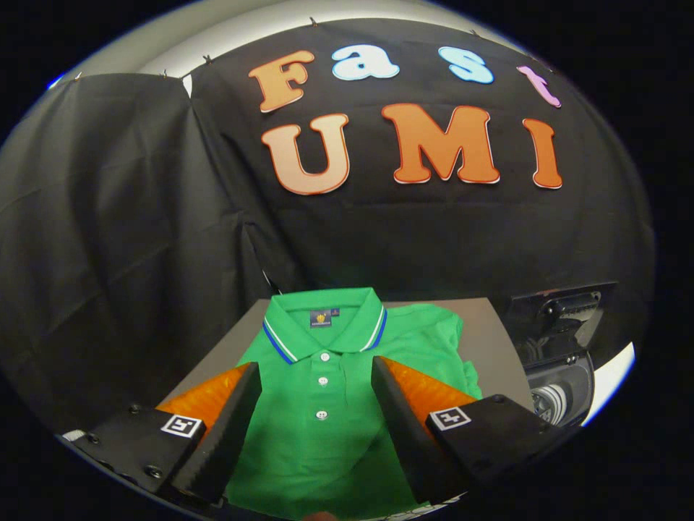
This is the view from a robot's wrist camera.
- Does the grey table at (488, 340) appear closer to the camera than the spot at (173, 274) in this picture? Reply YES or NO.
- YES.
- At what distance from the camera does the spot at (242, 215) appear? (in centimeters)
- 92.1 centimeters.
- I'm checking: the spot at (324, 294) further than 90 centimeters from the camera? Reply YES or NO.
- NO.
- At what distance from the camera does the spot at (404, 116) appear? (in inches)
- 24.9 inches.
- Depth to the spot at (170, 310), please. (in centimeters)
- 61.6 centimeters.
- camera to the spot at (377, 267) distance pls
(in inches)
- 36.3 inches.
